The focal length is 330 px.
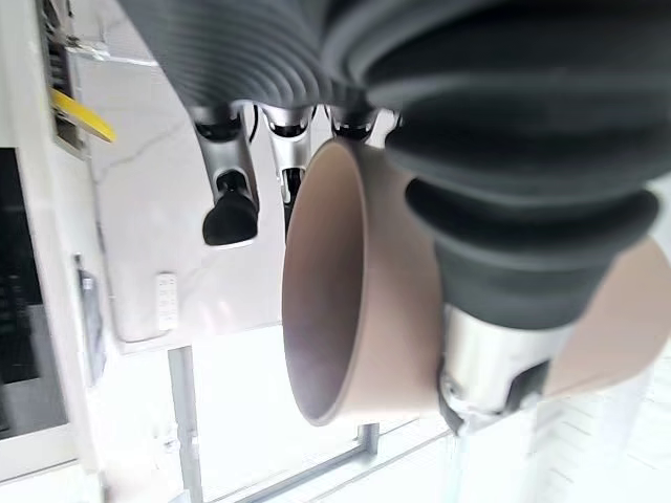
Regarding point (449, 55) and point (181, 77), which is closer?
point (449, 55)

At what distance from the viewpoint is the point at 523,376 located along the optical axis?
8.3 cm

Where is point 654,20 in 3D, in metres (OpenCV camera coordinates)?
(0.037, -0.030, 0.038)

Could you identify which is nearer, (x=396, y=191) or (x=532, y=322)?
(x=532, y=322)

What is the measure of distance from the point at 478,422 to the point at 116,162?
109.3cm

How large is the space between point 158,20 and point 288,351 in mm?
125

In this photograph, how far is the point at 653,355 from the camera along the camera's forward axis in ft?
0.388

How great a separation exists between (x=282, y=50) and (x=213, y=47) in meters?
0.016

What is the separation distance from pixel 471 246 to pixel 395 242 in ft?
0.094

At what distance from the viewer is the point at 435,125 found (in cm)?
5.4

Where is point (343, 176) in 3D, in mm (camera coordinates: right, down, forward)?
(0, -38, 130)

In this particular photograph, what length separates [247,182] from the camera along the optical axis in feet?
0.456

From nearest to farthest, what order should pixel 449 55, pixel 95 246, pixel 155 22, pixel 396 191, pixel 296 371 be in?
pixel 449 55 → pixel 155 22 → pixel 396 191 → pixel 296 371 → pixel 95 246

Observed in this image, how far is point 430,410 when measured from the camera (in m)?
0.104

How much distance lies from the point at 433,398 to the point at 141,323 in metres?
1.152

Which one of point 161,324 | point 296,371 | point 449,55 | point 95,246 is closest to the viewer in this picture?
point 449,55

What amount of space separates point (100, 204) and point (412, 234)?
3.506ft

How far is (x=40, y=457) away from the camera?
735mm

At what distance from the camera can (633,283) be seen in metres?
0.108

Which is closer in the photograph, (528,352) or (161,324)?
(528,352)

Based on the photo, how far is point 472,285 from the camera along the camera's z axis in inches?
2.76

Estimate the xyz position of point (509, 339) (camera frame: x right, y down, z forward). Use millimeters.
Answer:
(38, 16, 75)

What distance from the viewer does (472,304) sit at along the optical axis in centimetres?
7.3
